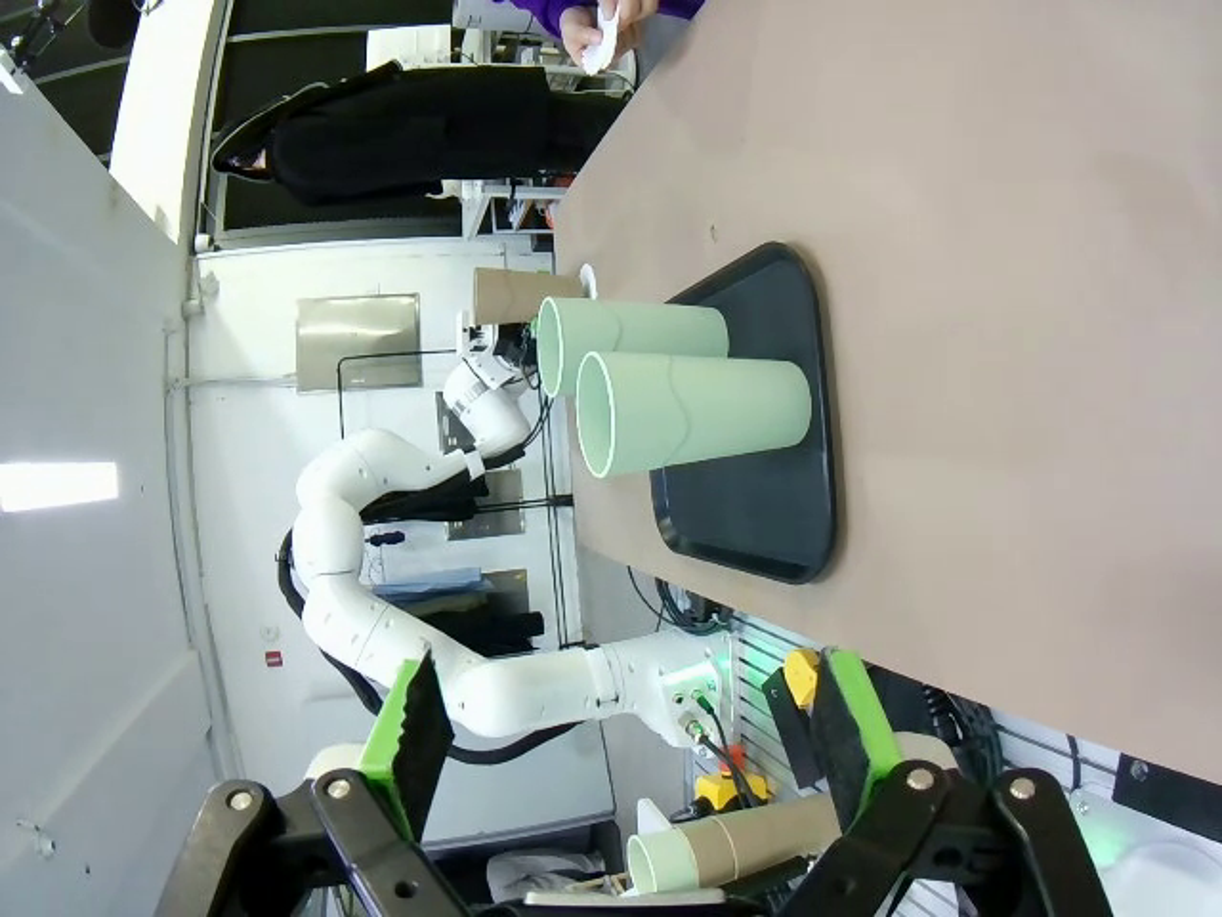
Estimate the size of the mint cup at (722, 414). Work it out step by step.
Physical size ≈ 17.2 cm
Edge pixels: (577, 414), (810, 414)
Size in pixels = 810 - 577 = 233 px
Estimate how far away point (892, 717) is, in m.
0.62
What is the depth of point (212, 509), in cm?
379.3
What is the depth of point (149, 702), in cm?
286.8
